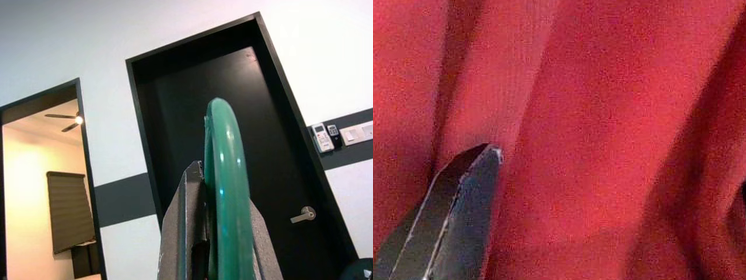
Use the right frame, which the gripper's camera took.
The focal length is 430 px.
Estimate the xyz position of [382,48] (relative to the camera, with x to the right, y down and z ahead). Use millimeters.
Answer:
(-35, -18, 85)

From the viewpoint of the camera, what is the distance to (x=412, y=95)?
0.302 ft

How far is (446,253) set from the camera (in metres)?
0.074

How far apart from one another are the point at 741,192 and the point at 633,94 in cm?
3.3

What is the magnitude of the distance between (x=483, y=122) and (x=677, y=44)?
0.153 feet

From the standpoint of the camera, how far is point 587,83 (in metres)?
0.101

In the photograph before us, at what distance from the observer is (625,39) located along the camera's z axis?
94mm

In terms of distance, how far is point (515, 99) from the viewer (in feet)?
0.313

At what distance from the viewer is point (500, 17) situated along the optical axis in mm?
84

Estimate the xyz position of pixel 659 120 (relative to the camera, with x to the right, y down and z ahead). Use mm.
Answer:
(24, -5, 100)

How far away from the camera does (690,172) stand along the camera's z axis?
0.346 feet

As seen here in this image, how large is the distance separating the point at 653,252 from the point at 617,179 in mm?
23

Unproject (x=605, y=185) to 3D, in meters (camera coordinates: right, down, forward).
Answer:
(0.012, 0.012, 0.112)

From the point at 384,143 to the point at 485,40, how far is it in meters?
0.031

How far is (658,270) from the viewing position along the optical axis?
0.114m

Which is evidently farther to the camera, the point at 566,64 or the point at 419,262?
the point at 566,64

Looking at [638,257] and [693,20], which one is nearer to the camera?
[693,20]

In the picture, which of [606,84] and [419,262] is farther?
[606,84]

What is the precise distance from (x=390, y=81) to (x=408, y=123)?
1.0 centimetres

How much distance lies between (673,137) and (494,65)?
1.78 inches

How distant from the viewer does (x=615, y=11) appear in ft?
0.300
